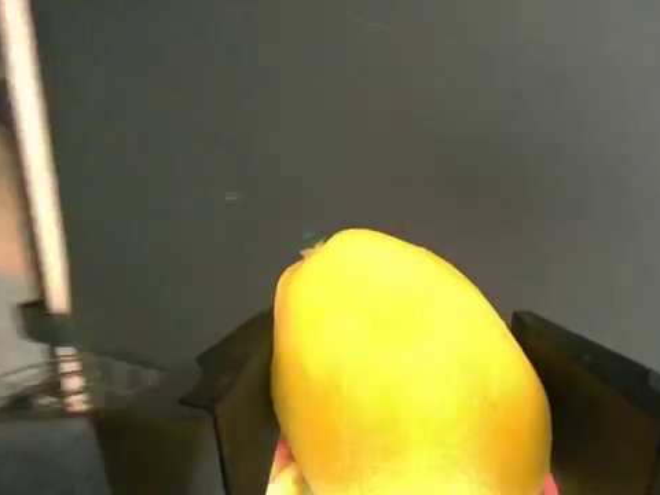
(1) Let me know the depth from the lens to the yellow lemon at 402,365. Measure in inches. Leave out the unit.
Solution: 2.8
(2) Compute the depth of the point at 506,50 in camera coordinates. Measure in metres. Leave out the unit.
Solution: 0.190
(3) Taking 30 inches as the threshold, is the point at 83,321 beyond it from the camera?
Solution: Nope
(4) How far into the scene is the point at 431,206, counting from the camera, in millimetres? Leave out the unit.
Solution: 221
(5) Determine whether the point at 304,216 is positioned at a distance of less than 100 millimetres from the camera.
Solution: Nope
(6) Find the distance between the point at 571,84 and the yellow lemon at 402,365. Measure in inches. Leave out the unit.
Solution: 6.7
